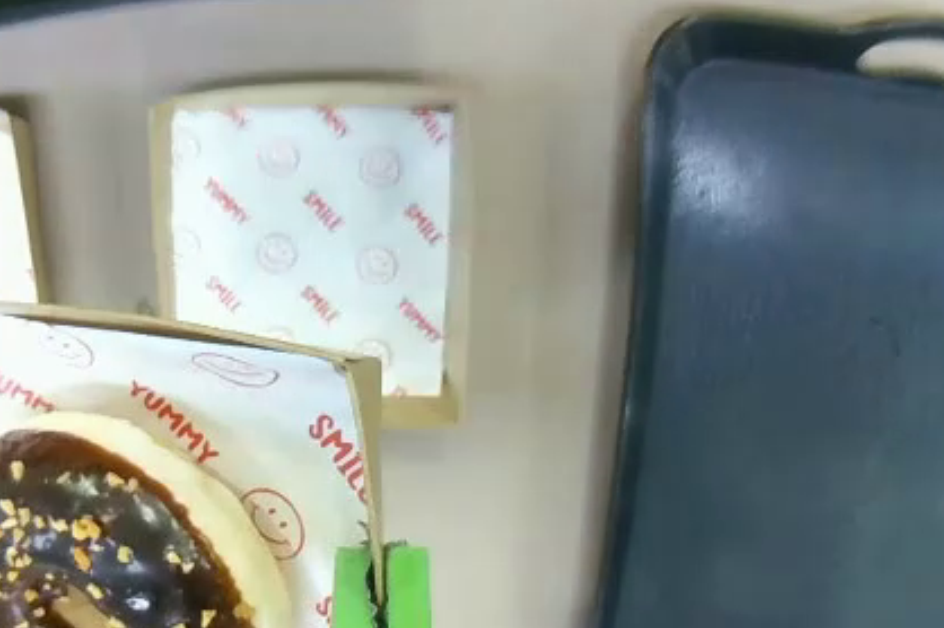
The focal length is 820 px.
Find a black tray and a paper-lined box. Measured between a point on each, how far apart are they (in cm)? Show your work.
Black tray: pixel (852, 464), depth ~ 36.3 cm
Paper-lined box: pixel (310, 199), depth ~ 35.4 cm
Offset in the image plane ~ 29.7 cm
Depth offset = 36.3 - 35.4 = 0.9 cm
Straight-line distance = sqrt(offset in the image plane**2 + depth offset**2) = sqrt(29.7**2 + 0.9**2) = 29.7 cm
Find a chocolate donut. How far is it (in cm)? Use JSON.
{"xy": [80, 525], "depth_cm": 15.5}
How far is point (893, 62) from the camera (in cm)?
28.7
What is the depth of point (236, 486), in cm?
15.5
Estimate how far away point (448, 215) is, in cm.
34.9
